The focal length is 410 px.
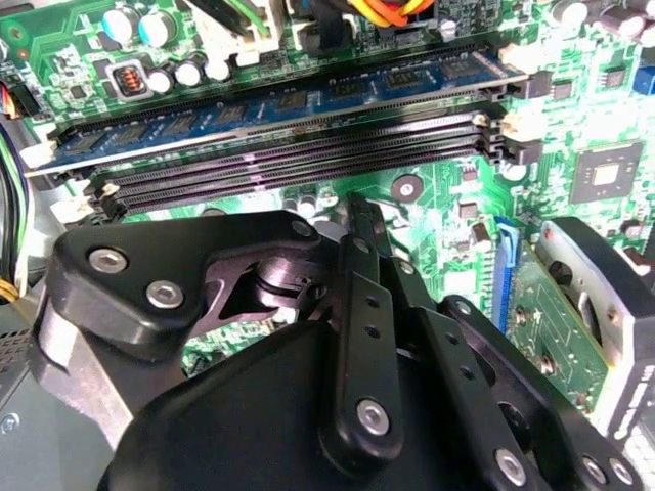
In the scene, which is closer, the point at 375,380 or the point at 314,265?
the point at 375,380

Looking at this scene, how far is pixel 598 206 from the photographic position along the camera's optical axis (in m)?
0.154

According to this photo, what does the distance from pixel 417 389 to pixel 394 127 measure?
0.083m

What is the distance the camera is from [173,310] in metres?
0.068

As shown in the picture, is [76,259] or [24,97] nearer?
[76,259]

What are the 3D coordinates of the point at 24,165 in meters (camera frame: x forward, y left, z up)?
(0.144, 0.109, 0.028)

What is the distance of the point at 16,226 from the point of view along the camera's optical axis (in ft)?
0.489

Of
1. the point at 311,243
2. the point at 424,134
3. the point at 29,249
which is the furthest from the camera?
the point at 29,249

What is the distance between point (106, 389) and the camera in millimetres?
65

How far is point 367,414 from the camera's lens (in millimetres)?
62

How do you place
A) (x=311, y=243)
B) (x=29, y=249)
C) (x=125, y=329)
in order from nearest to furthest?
1. (x=125, y=329)
2. (x=311, y=243)
3. (x=29, y=249)

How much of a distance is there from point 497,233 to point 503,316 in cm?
4.1

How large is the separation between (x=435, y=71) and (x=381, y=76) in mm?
15

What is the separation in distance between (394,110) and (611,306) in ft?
0.274

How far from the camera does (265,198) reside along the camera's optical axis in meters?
0.154

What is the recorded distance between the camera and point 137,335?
65mm

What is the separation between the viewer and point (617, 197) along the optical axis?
0.152 m

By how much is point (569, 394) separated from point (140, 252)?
5.12 inches

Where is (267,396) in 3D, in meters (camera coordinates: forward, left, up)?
(0.065, 0.010, -0.025)

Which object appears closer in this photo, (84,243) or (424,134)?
(84,243)

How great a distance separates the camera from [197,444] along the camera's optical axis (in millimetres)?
53

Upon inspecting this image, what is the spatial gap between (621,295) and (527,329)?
5.5cm

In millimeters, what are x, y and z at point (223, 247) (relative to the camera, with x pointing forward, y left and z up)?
(90, 23, -1)
